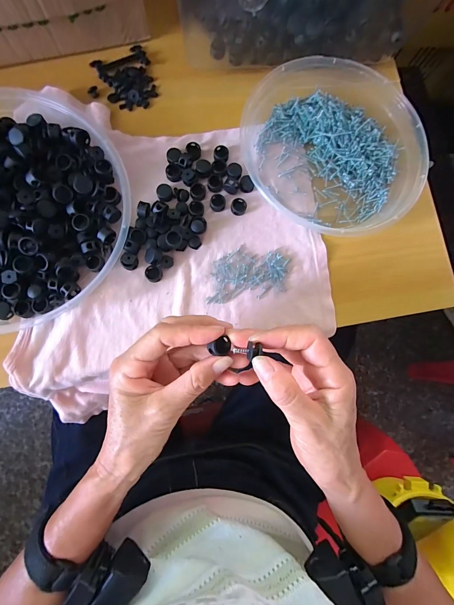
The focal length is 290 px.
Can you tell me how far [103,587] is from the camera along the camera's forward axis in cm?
22.1

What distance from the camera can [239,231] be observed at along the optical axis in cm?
32.2

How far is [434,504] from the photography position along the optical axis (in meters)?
0.443

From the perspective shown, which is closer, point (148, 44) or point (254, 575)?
point (254, 575)

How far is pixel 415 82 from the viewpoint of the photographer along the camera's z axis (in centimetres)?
67.7

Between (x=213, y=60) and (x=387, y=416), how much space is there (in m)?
0.942

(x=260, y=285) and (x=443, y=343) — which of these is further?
(x=443, y=343)

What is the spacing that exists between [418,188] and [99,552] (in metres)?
0.460

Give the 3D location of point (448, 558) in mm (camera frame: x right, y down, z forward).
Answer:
(376, 436, 489)

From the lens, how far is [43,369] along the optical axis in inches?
11.07

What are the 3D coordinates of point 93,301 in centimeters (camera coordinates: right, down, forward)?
(-13.8, -0.1, 29.8)

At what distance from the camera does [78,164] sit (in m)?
0.289

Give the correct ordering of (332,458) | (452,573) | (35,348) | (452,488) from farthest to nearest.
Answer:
(452,488) → (452,573) → (35,348) → (332,458)

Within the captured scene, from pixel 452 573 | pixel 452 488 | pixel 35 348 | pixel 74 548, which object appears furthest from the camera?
pixel 452 488

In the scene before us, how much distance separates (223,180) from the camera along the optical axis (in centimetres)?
32.1

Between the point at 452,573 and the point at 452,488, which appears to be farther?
the point at 452,488

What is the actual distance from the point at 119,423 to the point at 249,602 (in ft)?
0.516

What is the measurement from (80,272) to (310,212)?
0.260 metres

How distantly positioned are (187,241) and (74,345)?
156mm

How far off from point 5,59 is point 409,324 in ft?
3.500

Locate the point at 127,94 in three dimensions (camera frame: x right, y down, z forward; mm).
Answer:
(-114, -239, 331)

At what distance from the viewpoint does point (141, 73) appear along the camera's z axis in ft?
1.103

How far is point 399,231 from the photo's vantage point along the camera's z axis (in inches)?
13.39
